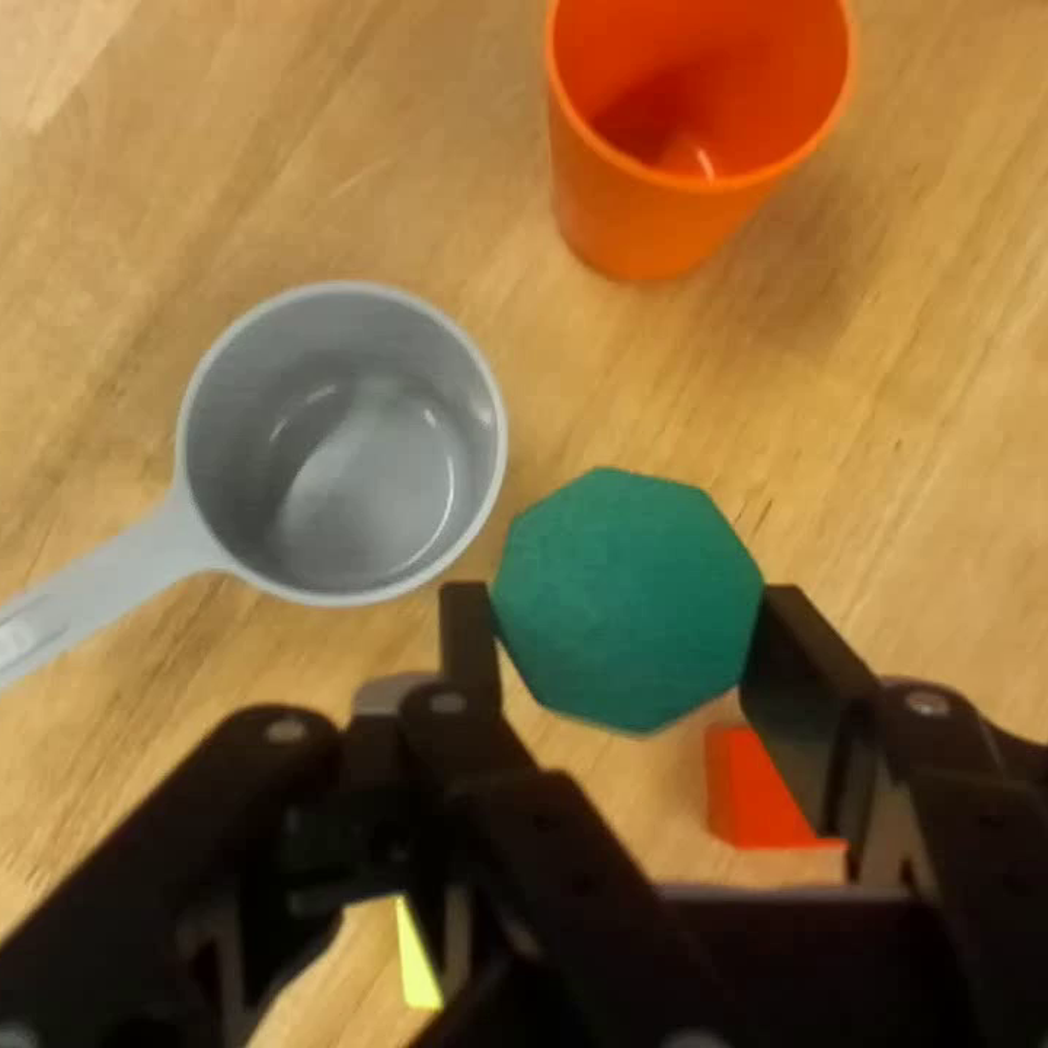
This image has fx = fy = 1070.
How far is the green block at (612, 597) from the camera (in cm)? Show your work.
Real size ≈ 3.9 cm
Edges: (500, 569), (751, 632)
Size in the image = sqrt((751 - 500)^2 + (632 - 569)^2) = 259 px
Distance = focal length * real size / size in the image = 1070 * 3.9 / 259 = 16.1 cm
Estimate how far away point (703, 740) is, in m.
0.320
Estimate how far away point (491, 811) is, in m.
0.097
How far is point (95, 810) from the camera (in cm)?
32.3
